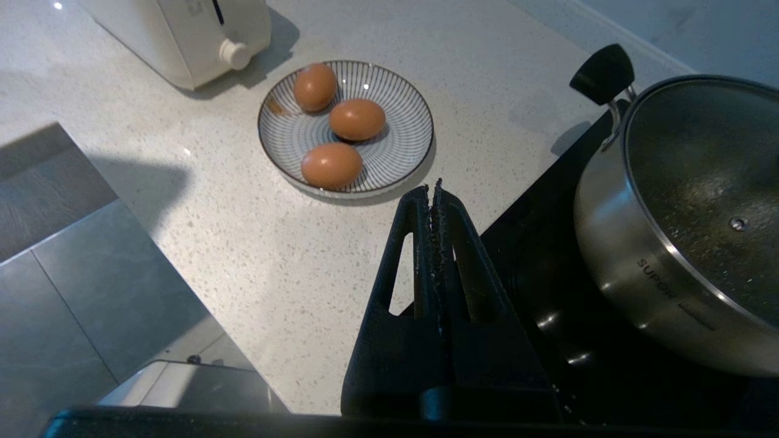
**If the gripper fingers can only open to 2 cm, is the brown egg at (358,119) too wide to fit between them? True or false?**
true

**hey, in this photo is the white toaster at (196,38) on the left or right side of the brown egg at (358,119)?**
left

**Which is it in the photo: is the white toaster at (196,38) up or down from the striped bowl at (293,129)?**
up

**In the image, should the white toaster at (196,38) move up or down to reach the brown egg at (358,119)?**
down

